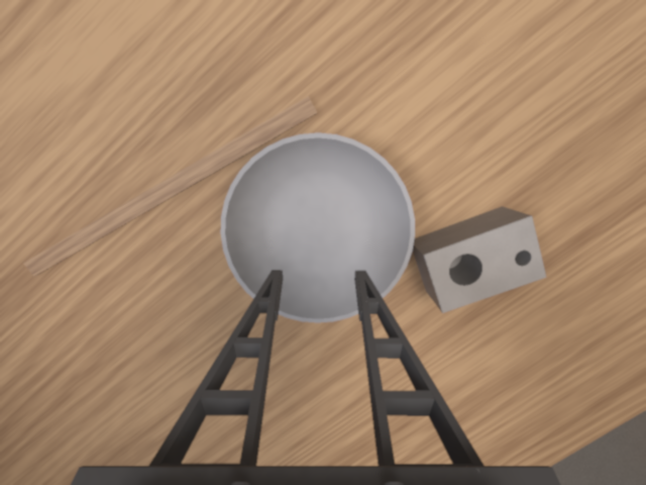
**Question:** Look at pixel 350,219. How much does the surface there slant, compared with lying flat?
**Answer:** 0 deg

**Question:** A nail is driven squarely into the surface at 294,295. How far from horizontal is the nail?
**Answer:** 40 deg

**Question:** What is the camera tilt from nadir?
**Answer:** 15 deg

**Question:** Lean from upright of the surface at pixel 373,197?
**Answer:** 50 deg

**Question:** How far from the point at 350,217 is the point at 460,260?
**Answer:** 3.6 inches

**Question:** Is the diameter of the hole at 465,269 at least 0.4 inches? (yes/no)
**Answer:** yes

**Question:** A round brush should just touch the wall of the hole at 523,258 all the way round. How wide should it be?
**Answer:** 0.4 inches

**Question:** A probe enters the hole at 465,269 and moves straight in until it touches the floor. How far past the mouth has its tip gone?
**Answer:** 1.4 inches

